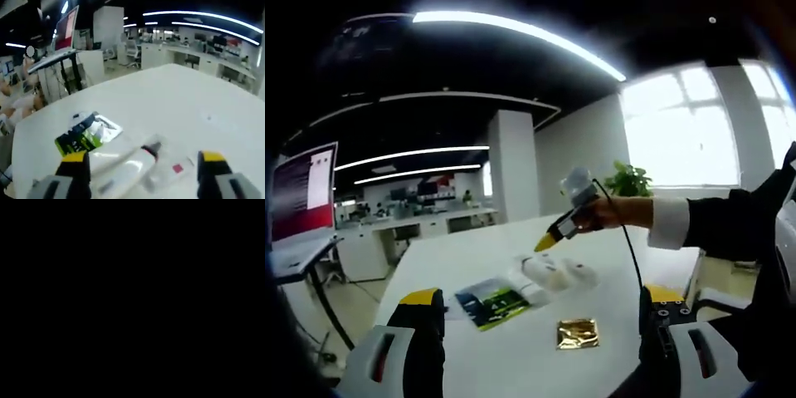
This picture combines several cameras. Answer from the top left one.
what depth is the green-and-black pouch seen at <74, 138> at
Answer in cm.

The green-and-black pouch seen at <74, 138> sits about 24 cm away.

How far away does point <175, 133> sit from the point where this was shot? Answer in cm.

The camera is 25 cm from point <175, 133>.

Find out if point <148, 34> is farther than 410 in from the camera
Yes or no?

no

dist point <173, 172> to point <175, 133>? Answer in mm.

I'd say 119 mm.

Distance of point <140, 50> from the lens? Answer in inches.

Somewhere near 122 in.

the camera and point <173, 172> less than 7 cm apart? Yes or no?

no

